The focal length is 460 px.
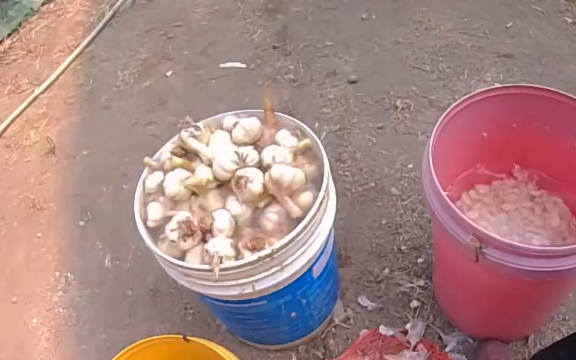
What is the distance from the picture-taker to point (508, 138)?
0.719m

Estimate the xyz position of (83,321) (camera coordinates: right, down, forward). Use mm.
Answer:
(-486, 333, 969)

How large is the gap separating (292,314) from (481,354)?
13.66 inches

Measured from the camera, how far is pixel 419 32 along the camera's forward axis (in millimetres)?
1444

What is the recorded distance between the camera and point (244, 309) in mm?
696

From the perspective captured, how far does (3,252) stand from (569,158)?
1.442m

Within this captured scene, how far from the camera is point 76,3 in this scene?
219.0cm

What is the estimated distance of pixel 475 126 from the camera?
2.261 feet

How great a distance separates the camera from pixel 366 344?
2.574 ft

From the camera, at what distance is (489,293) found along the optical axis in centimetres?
60.3

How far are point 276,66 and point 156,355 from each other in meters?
1.027

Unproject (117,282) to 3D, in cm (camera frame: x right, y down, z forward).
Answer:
(-40.5, 24.1, 101.3)

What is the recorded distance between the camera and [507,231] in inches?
28.65

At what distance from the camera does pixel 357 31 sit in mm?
1503

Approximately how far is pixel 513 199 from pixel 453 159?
159 millimetres

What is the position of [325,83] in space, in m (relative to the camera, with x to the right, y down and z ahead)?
(0.110, -0.286, 1.338)
